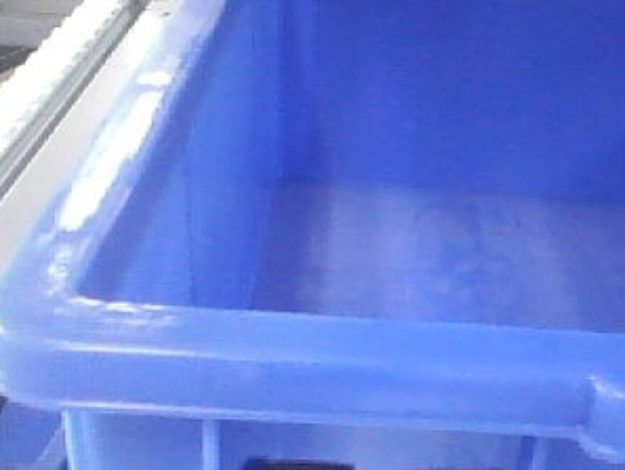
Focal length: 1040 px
Input: Please tell me the depth of the big blue bin at [543, 190] as seen from the camera. In mm, please.
Output: 670 mm
Input: Need depth of pixel [55, 138] from the camera. In mm, please.
Output: 675 mm
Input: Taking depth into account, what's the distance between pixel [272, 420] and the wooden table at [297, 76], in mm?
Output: I can't find the wooden table in this picture.
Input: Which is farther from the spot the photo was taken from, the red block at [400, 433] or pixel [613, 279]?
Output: I can't answer that: there isn't a red block in the photo.
